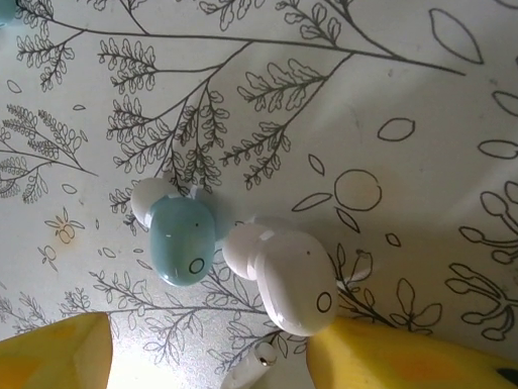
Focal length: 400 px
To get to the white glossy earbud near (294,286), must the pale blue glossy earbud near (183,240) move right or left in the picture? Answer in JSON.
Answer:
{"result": "right"}
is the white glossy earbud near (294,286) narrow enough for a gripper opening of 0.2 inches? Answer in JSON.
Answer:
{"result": false}
